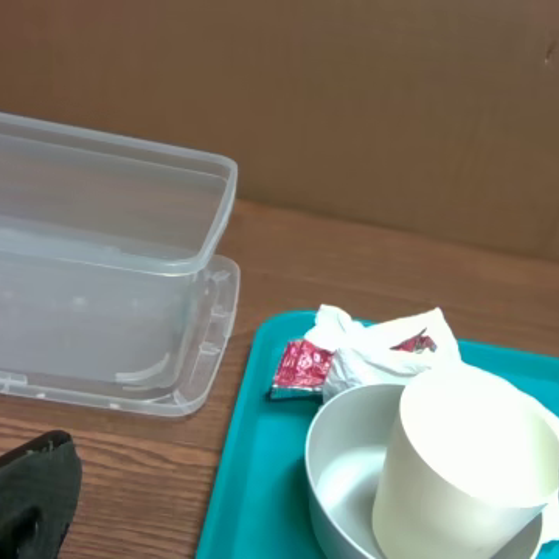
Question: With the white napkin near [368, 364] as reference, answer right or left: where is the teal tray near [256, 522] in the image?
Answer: left

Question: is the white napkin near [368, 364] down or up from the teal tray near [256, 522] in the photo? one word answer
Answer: up

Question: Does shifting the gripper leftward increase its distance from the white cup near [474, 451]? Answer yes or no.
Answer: Yes

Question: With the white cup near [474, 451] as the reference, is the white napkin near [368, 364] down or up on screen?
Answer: up

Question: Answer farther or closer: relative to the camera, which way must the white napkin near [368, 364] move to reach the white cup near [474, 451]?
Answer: closer

